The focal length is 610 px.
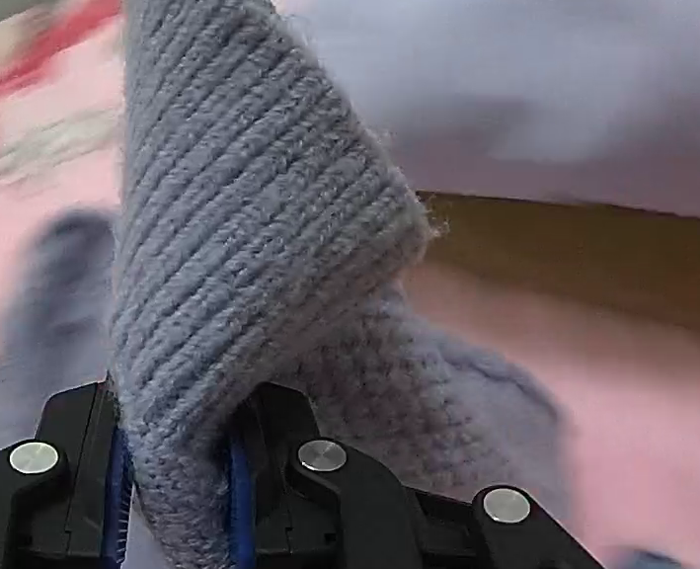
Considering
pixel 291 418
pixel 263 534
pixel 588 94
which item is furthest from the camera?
pixel 588 94

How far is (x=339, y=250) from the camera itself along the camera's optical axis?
0.278 ft

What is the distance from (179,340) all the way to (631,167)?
20.7cm

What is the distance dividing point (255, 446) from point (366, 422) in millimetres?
29

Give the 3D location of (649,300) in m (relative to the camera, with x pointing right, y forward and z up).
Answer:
(0.187, 0.343, -0.016)

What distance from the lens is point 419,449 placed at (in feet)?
0.357

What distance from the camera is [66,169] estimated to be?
0.790m

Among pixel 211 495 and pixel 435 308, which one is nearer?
pixel 211 495

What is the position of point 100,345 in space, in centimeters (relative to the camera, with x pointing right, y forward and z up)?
(-21.8, 50.6, -5.8)

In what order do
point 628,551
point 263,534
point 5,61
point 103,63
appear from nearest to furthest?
point 263,534, point 628,551, point 103,63, point 5,61

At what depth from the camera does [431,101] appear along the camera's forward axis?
0.833 ft

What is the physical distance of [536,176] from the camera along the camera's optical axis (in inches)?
9.51

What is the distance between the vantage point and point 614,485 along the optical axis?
295 millimetres

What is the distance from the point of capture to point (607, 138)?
214mm

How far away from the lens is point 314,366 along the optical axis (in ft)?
0.333

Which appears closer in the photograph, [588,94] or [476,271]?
[588,94]

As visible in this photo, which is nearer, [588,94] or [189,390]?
[189,390]

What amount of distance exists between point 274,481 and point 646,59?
0.668 ft

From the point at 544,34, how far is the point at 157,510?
8.79 inches

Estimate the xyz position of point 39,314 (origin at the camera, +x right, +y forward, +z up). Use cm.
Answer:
(-29.6, 53.5, -3.5)

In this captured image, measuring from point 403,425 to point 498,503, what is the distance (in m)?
0.035

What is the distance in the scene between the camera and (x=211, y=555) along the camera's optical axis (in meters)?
0.088
